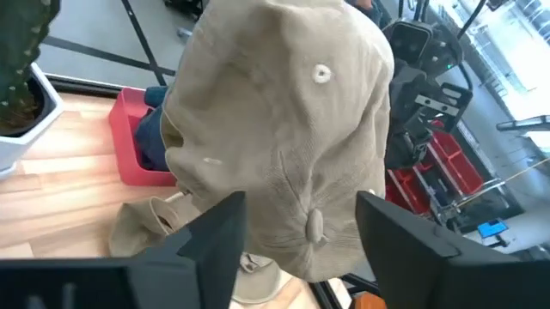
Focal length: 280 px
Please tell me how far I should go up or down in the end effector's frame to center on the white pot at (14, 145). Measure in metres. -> 0.031 metres down
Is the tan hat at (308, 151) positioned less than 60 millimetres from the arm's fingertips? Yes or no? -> yes
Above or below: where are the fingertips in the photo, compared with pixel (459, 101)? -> below
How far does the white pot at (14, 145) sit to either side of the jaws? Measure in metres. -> 0.283 metres to the left
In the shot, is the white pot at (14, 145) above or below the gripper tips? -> above
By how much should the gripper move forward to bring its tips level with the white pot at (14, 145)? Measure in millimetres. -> ~175 millimetres
